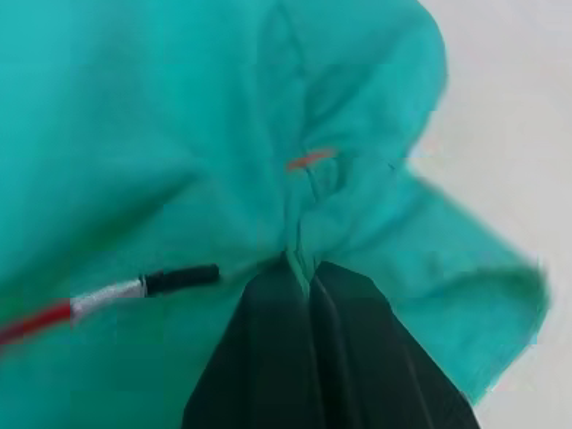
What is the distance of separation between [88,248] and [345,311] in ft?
0.141

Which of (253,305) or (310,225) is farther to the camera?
(310,225)

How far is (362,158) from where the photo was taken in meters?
0.109

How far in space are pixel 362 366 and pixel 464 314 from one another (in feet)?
0.151

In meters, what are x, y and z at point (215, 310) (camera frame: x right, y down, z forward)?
(-0.011, 0.015, 0.091)

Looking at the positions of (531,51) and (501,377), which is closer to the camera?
(501,377)

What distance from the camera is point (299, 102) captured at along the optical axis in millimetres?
111

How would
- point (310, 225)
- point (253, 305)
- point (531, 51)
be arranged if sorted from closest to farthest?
point (253, 305) < point (310, 225) < point (531, 51)

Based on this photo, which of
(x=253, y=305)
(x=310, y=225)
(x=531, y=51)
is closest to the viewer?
(x=253, y=305)

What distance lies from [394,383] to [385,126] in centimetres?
6.2

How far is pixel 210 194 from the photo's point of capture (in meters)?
0.099

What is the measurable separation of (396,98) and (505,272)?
40 millimetres

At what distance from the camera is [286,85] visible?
11.2 centimetres

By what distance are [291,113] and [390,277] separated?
36 millimetres

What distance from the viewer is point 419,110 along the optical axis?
0.119 meters

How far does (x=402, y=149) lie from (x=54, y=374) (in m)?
0.074

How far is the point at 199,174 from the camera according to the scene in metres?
0.100

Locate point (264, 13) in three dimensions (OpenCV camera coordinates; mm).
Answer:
(-4, -41, 117)

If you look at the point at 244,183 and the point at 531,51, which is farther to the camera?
the point at 531,51

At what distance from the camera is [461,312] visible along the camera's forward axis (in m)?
0.105

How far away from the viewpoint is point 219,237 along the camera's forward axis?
3.76 inches

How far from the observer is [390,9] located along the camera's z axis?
124 millimetres

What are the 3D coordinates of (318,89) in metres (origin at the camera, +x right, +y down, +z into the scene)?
(0.006, -0.024, 0.112)
